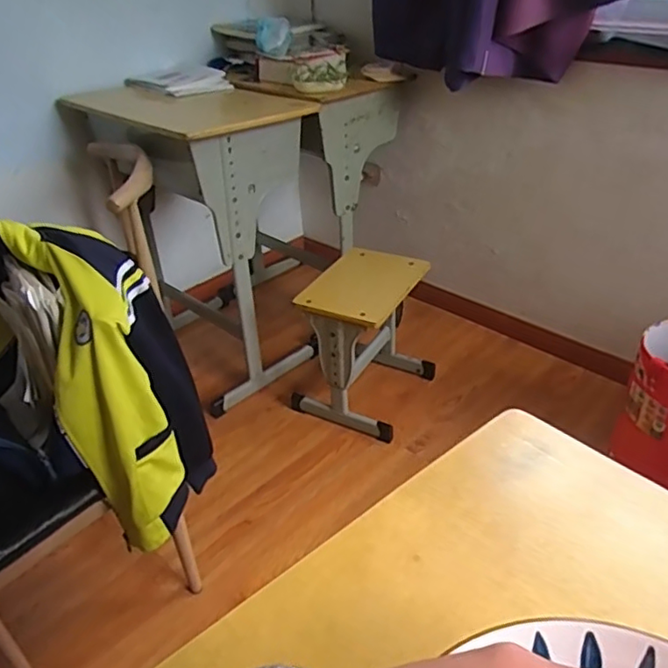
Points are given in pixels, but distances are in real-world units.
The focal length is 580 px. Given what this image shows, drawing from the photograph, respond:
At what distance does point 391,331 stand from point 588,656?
1425mm

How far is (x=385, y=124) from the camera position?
167.5 cm

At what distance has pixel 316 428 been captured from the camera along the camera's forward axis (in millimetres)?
1597

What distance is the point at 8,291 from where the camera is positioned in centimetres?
93.2

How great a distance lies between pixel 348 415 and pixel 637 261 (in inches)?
34.14

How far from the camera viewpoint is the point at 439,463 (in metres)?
0.456

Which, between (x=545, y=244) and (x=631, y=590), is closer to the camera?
(x=631, y=590)

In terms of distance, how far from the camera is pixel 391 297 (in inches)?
55.99

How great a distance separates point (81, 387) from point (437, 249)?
138.0cm

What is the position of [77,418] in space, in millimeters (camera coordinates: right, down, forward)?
(-363, 120, 828)

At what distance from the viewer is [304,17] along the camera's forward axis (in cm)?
181.6

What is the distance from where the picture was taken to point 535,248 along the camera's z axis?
68.47 inches

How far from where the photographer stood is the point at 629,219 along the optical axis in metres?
1.516

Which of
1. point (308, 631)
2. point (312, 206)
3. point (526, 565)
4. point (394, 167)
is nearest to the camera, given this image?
point (308, 631)

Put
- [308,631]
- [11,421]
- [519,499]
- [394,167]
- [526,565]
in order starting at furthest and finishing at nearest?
[394,167], [11,421], [519,499], [526,565], [308,631]

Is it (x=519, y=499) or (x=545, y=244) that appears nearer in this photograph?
(x=519, y=499)

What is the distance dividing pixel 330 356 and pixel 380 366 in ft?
1.025

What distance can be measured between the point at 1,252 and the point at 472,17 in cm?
111.5

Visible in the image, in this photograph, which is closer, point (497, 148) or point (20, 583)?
point (20, 583)

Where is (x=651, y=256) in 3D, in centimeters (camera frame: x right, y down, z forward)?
(82.3, -20.1, 151.5)

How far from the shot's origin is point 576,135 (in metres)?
1.502

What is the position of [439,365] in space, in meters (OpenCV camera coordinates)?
(0.321, 0.095, 1.777)

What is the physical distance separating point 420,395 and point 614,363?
0.570 m
